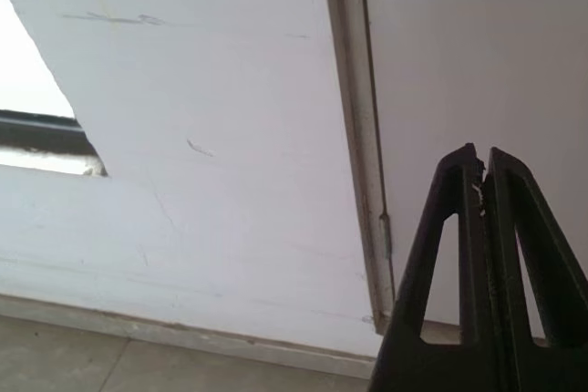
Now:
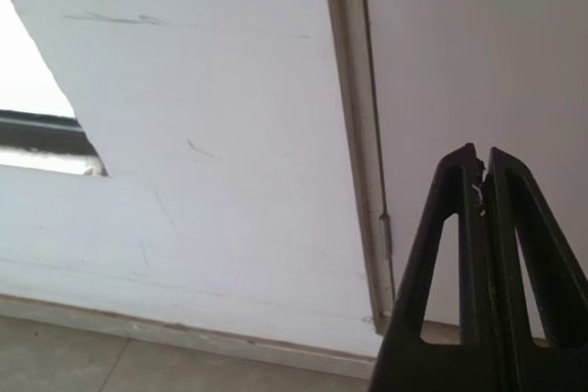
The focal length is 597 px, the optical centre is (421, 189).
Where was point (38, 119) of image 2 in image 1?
[37, 119]
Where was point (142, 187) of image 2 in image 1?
[142, 187]
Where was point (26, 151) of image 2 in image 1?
[26, 151]
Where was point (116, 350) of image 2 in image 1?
[116, 350]
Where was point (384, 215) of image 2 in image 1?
[383, 215]
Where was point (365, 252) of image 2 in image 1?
[364, 252]
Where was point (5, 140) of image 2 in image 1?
[4, 140]
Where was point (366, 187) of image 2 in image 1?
[365, 187]
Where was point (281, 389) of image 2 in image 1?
[281, 389]
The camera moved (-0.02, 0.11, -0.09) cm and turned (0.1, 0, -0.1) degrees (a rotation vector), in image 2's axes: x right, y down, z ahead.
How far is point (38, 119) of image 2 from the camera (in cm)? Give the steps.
In image 1: (37, 119)
Lens distortion: small
Corrected for the turn = (37, 119) rotated by (-0.1, 0, 0.1) degrees = (37, 119)
Disparity in x = 37 - 38 = -1 px, too small to triangulate
Depth by eye ≈ 93.7 cm
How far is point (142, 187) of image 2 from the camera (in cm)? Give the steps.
In image 1: (142, 187)
Lens distortion: small
Corrected for the turn = (142, 187) rotated by (-0.1, 0, 0.1) degrees = (142, 188)
Disparity in y = 188 - 187 = 1 px, too small to triangulate
Depth by eye ≈ 90.3 cm
